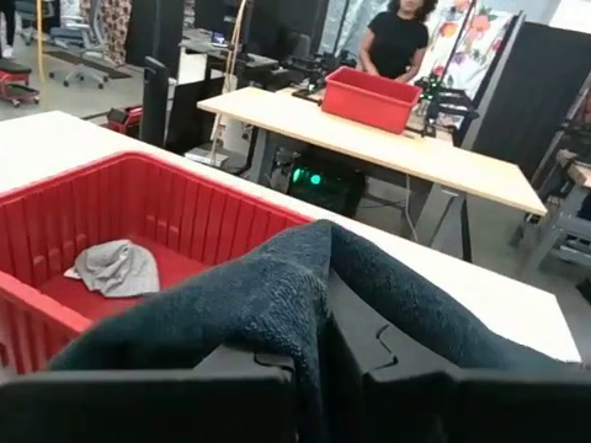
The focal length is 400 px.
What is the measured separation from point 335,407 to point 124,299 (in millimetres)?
728

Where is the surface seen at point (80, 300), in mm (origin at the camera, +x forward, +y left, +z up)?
(685, 388, -143)

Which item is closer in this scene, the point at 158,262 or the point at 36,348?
the point at 36,348

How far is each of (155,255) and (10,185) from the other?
46.0 centimetres

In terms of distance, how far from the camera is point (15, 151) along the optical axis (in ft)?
3.60

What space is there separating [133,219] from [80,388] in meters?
0.89

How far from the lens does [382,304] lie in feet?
0.38

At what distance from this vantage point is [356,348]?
6.6cm

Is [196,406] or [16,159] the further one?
[16,159]

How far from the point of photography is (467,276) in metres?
1.16

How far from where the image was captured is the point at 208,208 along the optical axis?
80.0 cm

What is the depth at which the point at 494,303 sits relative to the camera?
42.17 inches

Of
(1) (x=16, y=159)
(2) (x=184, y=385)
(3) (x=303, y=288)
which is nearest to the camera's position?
(2) (x=184, y=385)

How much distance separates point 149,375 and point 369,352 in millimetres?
40

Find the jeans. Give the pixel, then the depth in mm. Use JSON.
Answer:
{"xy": [291, 289], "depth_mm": 84}

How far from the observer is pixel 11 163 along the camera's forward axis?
1.04 meters

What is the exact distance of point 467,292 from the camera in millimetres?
1084

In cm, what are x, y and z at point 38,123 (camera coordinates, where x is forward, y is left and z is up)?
(131.7, 89.9, 34.4)
